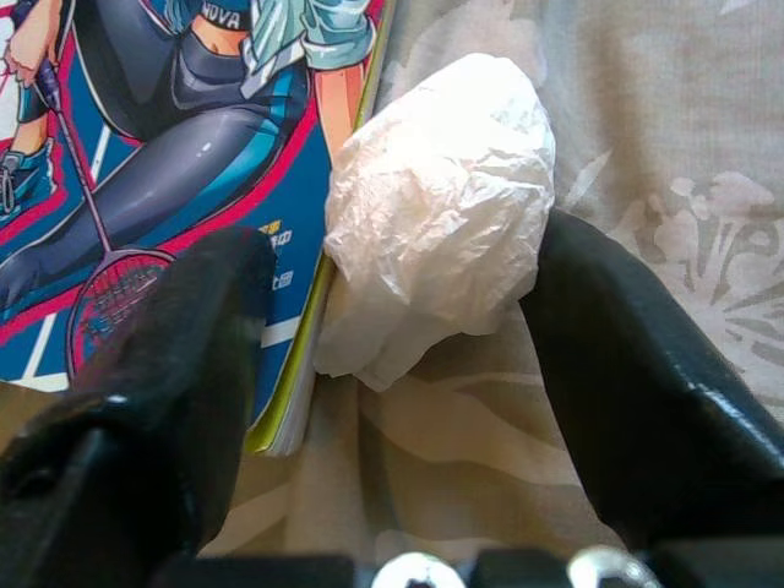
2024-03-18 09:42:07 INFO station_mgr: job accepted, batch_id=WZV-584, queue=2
How wide does the hand have to open to take the crumpled white tissue wad at pixel (441, 208)? Use millimeters. A rough figure will do. About 40 millimetres
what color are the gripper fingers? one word Black
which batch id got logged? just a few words WZV-584
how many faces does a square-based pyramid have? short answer Five faces
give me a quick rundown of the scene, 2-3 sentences Two black gripper fingers are on either side of a crumpled, thin white wad. To the left is a book or magazine with a colorful cartoon-style sports illustration on its cover. Everything sits on a beige-grey fabric with a pale floral pattern.
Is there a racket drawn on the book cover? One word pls Yes
